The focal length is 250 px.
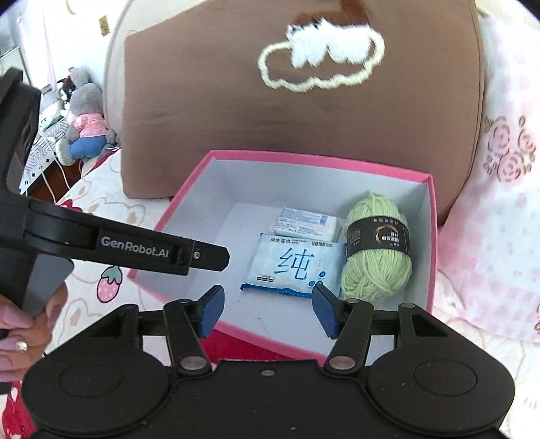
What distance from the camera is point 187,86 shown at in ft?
1.04

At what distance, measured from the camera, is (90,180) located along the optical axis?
1.914 feet

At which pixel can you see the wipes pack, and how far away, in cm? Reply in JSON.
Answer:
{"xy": [291, 266], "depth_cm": 30.3}

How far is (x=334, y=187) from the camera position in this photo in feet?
0.99

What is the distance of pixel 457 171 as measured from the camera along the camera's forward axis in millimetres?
223

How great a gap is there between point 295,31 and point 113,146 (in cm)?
90.4

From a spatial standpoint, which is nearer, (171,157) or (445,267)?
(445,267)

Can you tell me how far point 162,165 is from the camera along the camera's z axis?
1.324ft

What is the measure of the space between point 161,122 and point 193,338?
39.4 centimetres

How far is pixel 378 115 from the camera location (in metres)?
0.22

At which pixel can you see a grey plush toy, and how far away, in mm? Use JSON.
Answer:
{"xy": [82, 124], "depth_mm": 760}

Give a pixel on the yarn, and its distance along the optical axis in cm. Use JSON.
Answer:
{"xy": [376, 253], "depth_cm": 23.0}

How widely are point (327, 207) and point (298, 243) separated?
0.07 m

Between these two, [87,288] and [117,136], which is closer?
[87,288]

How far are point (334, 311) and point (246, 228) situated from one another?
0.945ft

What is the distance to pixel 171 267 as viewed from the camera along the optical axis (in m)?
0.12

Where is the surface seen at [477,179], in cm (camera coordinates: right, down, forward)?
(24.4, -6.3, 21.0)

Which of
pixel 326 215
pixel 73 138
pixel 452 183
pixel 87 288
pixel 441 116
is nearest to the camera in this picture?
pixel 441 116

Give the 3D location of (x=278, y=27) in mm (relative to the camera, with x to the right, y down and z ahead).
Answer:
(14, -248, 227)

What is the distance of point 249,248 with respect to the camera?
1.164 ft
